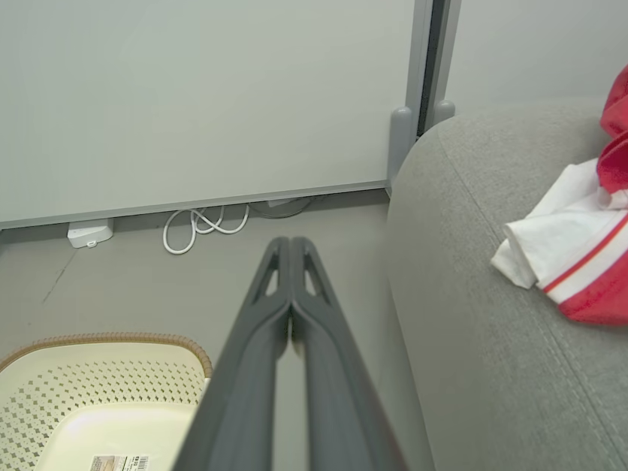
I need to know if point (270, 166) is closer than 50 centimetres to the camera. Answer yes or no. no
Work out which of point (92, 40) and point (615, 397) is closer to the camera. point (615, 397)
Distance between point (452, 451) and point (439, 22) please 61.7 centimetres
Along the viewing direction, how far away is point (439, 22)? 60.7 centimetres
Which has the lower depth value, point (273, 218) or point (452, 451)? point (452, 451)
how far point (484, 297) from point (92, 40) 66.7 centimetres
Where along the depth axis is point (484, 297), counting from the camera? 27.2 centimetres
